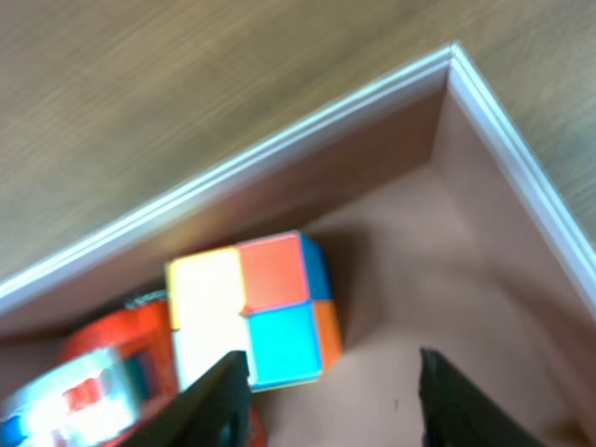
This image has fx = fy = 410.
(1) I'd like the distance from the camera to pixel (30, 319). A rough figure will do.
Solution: ~16 cm
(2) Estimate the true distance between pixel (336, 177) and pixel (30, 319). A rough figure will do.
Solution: ~13 cm
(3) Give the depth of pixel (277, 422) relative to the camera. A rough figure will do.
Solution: ~19 cm
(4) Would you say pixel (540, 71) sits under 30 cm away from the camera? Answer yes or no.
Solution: Yes
